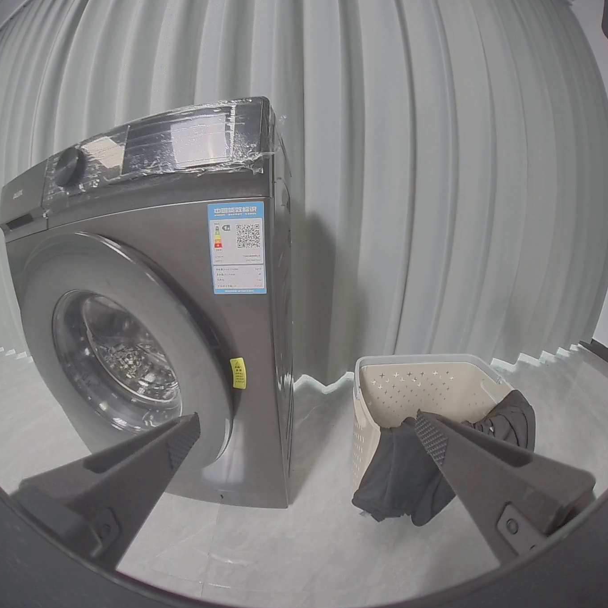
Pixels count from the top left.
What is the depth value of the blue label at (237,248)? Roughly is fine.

~26 centimeters

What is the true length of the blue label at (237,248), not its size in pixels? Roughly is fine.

~11 centimeters

